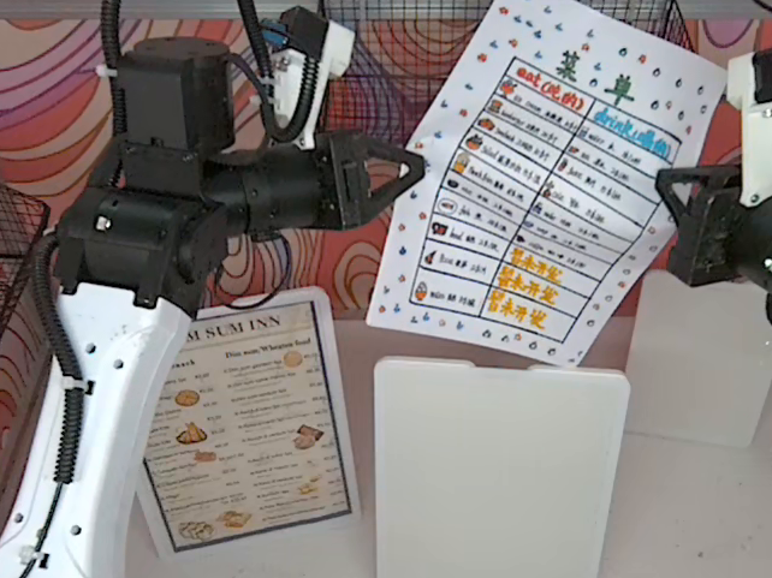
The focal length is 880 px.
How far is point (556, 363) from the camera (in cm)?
78.0
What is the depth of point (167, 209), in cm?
50.8
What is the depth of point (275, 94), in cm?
59.9
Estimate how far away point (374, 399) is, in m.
0.81
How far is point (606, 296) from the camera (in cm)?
72.6
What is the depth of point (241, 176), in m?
0.58
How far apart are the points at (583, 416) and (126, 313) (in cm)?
43.5
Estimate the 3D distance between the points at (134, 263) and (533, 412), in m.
0.40
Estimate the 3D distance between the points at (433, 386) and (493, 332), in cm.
7.6
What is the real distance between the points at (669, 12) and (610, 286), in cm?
37.3
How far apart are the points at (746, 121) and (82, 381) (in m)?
0.42
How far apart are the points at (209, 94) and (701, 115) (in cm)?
32.5
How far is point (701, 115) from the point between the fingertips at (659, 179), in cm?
5.6
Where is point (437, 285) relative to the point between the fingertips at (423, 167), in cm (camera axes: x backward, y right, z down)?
-4.8, 1.0, 8.4
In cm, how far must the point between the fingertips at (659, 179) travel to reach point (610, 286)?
10.1
